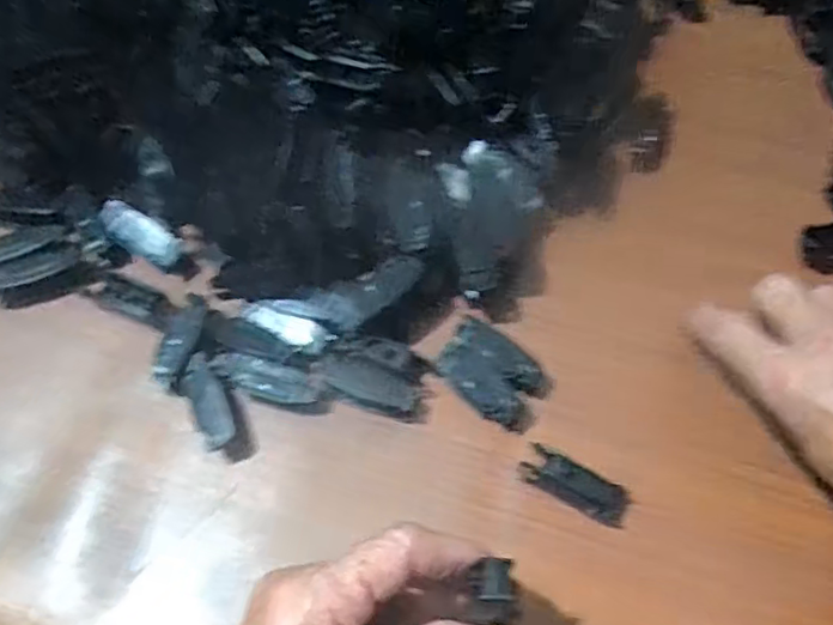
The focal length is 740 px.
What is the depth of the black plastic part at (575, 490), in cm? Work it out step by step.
Opposite edges: (521, 462), (623, 517)
Real size ≈ 5.3 cm
Size in the image = √((623 - 521)² + (517 - 462)²) = 116 px
Distance = focal length × real size / size in the image = 740 × 5.3 / 116 = 33.8 cm
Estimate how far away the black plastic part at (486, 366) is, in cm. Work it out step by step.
Opposite edges: (453, 332), (546, 394)
Real size ≈ 5.5 cm
Size in the image = √((546 - 453)² + (394 - 332)²) = 112 px
Distance = focal length × real size / size in the image = 740 × 5.5 / 112 = 36.3 cm
